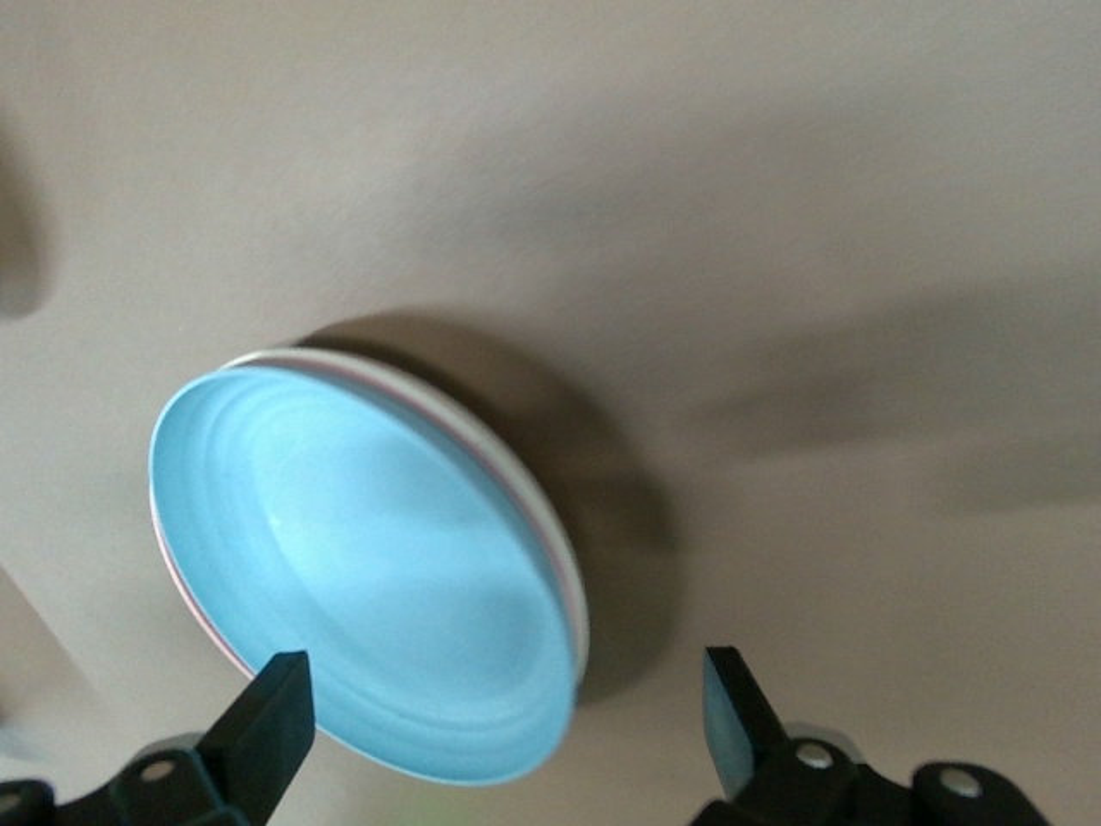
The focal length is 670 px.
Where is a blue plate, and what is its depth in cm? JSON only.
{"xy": [341, 525], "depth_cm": 27.9}
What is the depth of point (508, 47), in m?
0.19
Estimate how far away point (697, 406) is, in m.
0.21
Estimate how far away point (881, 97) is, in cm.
16.0
